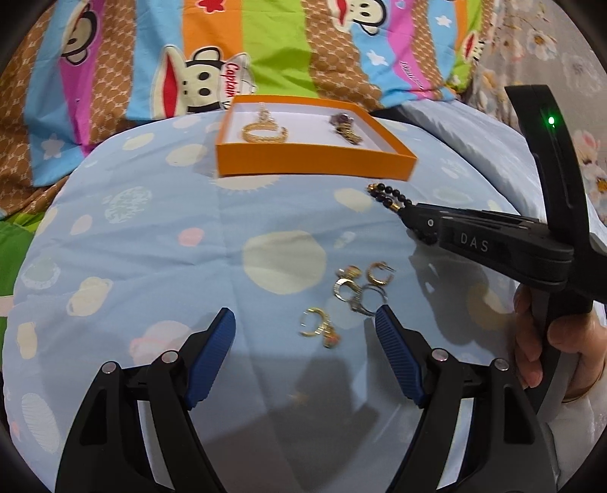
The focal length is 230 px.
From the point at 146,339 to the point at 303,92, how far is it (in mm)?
513

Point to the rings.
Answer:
[356, 288]

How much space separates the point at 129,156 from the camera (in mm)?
220

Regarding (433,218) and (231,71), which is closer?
(433,218)

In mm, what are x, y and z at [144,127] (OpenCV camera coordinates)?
(-261, -194, 282)

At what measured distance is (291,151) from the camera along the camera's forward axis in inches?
7.71

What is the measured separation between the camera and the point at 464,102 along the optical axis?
778 mm

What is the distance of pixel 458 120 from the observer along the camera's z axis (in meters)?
0.432

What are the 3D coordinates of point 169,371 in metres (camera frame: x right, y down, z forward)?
(-0.046, 0.043, 0.062)

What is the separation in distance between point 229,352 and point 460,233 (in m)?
0.142

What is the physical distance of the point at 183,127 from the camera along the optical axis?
0.275 metres

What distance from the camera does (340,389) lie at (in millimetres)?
103

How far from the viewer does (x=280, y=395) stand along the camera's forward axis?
0.323ft

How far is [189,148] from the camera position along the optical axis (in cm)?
23.6

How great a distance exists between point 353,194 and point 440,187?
5.34 inches

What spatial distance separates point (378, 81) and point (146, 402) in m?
0.647

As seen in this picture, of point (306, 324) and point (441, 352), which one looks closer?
point (441, 352)
